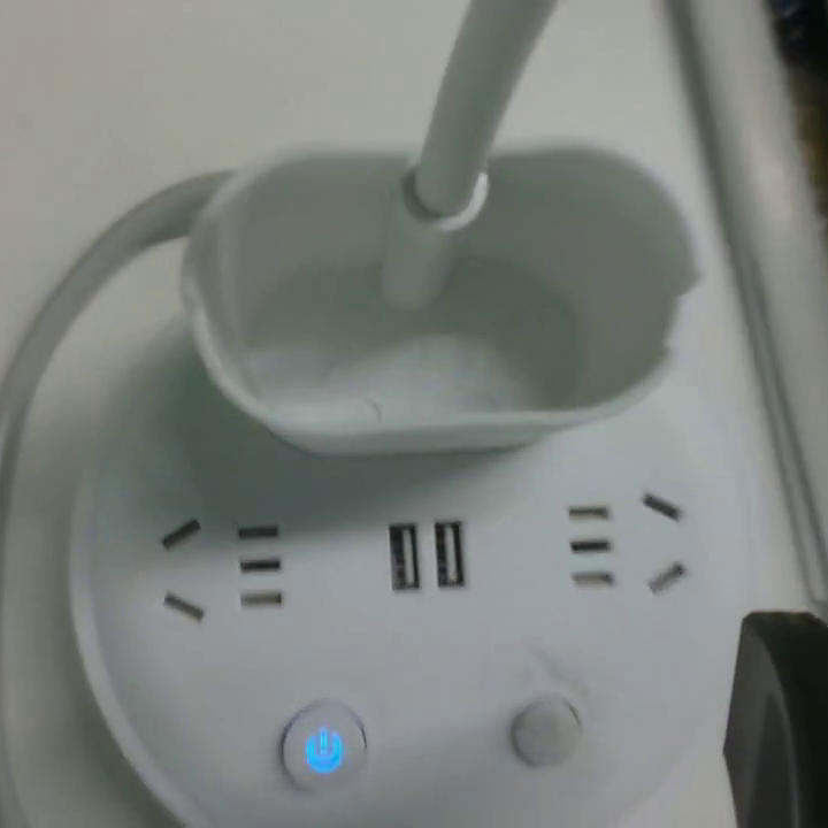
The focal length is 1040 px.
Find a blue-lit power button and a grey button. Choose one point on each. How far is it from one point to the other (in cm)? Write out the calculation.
Blue-lit power button: pixel (324, 749), depth: about 19.5 cm
Grey button: pixel (544, 726), depth: about 19.9 cm
Difference in the image plane: about 4.2 cm
Depth difference = 19.9 - 19.5 = 0.4 cm
Distance = sqrt(difference in the image plane^2 + depth difference^2) = sqrt(4.2^2 + 0.4^2) = 4.2 cm
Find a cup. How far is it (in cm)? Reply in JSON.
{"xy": [435, 312], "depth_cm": 19.7}
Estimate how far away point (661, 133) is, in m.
0.241
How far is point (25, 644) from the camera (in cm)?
22.1
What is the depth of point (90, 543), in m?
0.198
